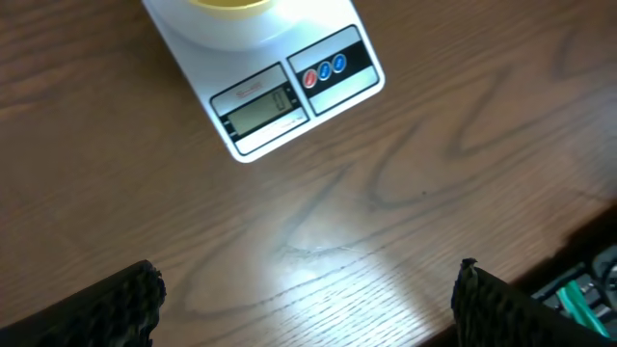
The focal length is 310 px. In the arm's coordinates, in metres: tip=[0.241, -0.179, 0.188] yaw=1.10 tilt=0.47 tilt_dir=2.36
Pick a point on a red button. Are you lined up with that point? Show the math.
Red button: pixel (309, 78)
Where the gripper would land: (276, 206)
Error right in the image ≈ 0.026 m
Error up in the image ≈ 0.113 m
Image right, in the arm's axes = (cos(yaw), sin(yaw)) = (cos(1.10), sin(1.10)) = (0.454, 0.891)
Image up, in the arm's axes = (-sin(yaw), cos(yaw)) = (-0.891, 0.454)
Move = error right * image right + error up * image up = 0.026 * (0.454, 0.891) + 0.113 * (-0.891, 0.454) = (-0.089, 0.074) m
New position = tip + move = (0.241, -0.179) + (-0.089, 0.074) = (0.152, -0.105) m
Length of the move = sqrt((-0.089)^2 + 0.074^2) = 0.116 m
Lined up (within 0.02 m)? 0.116 >= 0.02, so no
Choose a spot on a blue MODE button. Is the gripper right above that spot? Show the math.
Blue MODE button: pixel (339, 62)
Where the gripper would land: (276, 206)
Error right in the image ≈ 0.051 m
Error up in the image ≈ 0.128 m
Image right, in the arm's axes = (cos(yaw), sin(yaw)) = (cos(1.10), sin(1.10)) = (0.454, 0.891)
Image up, in the arm's axes = (-sin(yaw), cos(yaw)) = (-0.891, 0.454)
Move = error right * image right + error up * image up = 0.051 * (0.454, 0.891) + 0.128 * (-0.891, 0.454) = (-0.091, 0.104) m
New position = tip + move = (0.241, -0.179) + (-0.091, 0.104) = (0.150, -0.075) m
Length of the move = sqrt((-0.091)^2 + 0.104^2) = 0.138 m
Lined up (within 0.02 m)? 0.138 >= 0.02, so no
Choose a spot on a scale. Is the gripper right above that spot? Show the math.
Scale: pixel (275, 87)
Where the gripper would land: (276, 206)
Error right in the image ≈ -0.003 m
Error up in the image ≈ 0.104 m
Image right, in the arm's axes = (cos(yaw), sin(yaw)) = (cos(1.10), sin(1.10)) = (0.454, 0.891)
Image up, in the arm's axes = (-sin(yaw), cos(yaw)) = (-0.891, 0.454)
Move = error right * image right + error up * image up = -0.003 * (0.454, 0.891) + 0.104 * (-0.891, 0.454) = (-0.094, 0.045) m
New position = tip + move = (0.241, -0.179) + (-0.094, 0.045) = (0.147, -0.134) m
Length of the move = sqrt((-0.094)^2 + 0.045^2) = 0.104 m
Lined up (within 0.02 m)? 0.104 >= 0.02, so no
